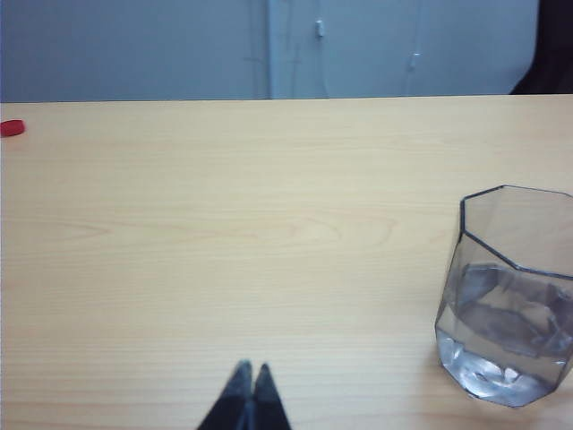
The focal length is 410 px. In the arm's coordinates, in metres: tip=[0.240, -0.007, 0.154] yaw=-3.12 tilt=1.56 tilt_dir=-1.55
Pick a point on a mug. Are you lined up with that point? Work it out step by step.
Mug: at (508, 296)
Where the gripper would land if lowered vertically: below the picture
Gap right in the picture ≈ 0.106 m
Gap up in the picture ≈ 0.081 m
Picture right, in the arm's axes = (cos(yaw), sin(yaw)) = (cos(-3.12), sin(-3.12)) = (-1.000, -0.022)
Picture up, in the arm's axes = (-sin(yaw), cos(yaw)) = (0.022, -1.000)
Move = gap right × picture right + gap up × picture up = 0.106 × (-1.000, -0.022) + 0.081 × (0.022, -1.000) = (-0.104, -0.083) m
Target = tip + move = (0.240, -0.007) + (-0.104, -0.083) = (0.136, -0.090) m
Length of the move = √((-0.104)² + (-0.083)²) = 0.133 m
Lined up (within 0.02 m)? 0.133 ≥ 0.02, so no
